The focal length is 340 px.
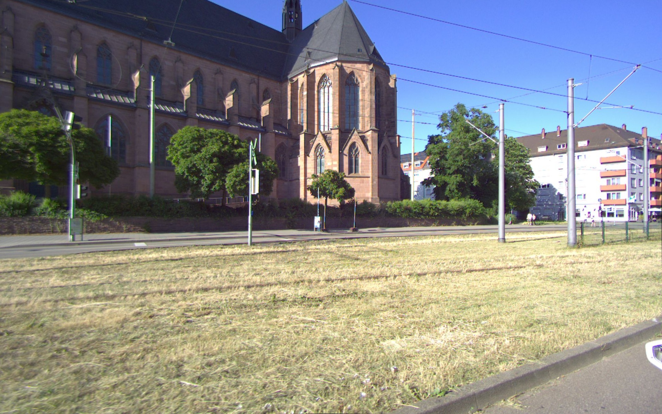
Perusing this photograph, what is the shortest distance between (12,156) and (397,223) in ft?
100

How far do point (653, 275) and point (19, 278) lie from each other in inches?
543

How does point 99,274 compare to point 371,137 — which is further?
point 371,137

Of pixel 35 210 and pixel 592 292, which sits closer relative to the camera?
pixel 592 292

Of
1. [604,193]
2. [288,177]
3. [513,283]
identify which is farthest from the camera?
[604,193]

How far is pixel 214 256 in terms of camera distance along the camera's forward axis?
11.0 m

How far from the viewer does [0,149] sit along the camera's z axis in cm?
2029

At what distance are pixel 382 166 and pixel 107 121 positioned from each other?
102 feet

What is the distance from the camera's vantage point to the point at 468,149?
151 ft

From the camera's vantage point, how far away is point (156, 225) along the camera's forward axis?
25871mm

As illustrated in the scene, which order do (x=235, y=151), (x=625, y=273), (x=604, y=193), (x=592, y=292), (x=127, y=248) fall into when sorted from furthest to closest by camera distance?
(x=604, y=193) > (x=235, y=151) > (x=127, y=248) > (x=625, y=273) > (x=592, y=292)

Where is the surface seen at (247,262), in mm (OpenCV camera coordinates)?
(-2467, 1459, 9726)

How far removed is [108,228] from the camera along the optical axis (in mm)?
24256

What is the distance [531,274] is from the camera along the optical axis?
7620mm

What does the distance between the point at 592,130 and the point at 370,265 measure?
8986 centimetres

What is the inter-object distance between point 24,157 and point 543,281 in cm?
2792

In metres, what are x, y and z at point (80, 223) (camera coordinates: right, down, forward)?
(-14.70, 0.80, 19.72)

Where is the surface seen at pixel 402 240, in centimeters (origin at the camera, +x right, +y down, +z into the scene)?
(332, 143, 1627)

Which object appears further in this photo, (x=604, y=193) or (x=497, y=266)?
(x=604, y=193)

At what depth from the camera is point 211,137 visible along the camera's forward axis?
1031 inches

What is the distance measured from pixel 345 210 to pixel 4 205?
84.2 ft

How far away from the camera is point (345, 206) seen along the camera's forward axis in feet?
114

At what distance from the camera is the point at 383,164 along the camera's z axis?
4547 cm
